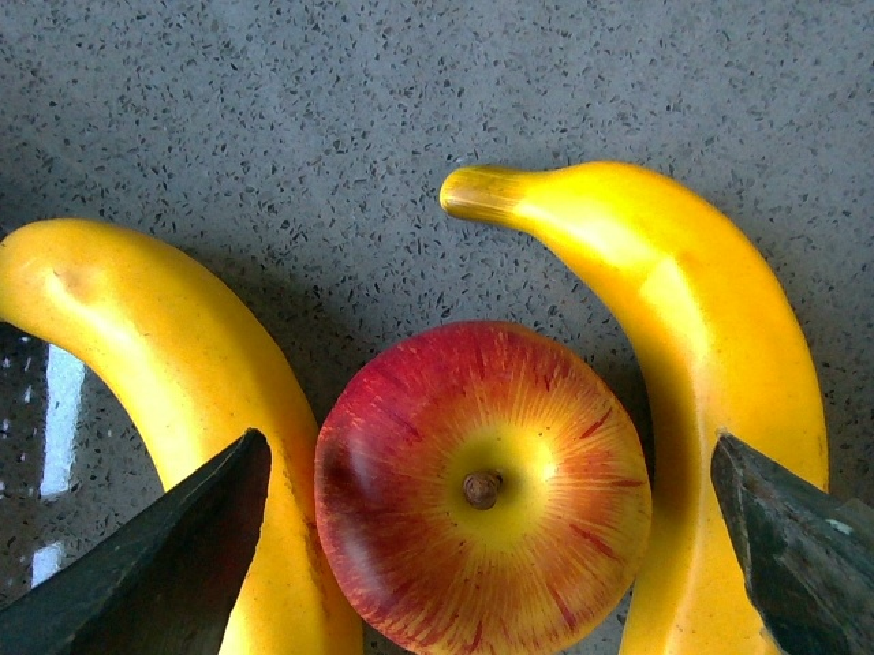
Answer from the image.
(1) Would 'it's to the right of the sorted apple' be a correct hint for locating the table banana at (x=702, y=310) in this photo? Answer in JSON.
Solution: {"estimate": "yes"}
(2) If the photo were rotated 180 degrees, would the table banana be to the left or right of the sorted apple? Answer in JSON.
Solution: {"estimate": "left"}
